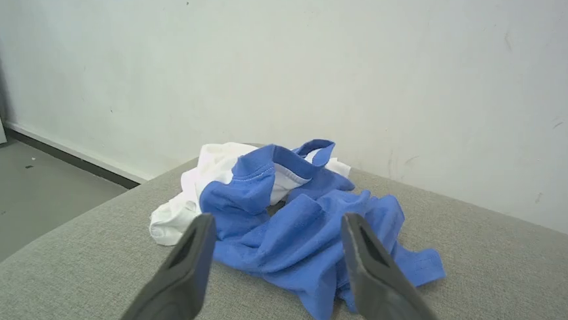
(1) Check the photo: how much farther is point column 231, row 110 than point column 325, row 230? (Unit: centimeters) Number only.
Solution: 56.3
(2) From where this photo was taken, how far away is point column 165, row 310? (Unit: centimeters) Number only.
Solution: 6.8
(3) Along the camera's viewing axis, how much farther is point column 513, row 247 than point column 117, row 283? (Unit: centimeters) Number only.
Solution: 7.9
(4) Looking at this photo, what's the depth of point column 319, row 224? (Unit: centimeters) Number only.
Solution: 26.5
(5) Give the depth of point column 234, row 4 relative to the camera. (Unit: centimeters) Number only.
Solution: 70.5
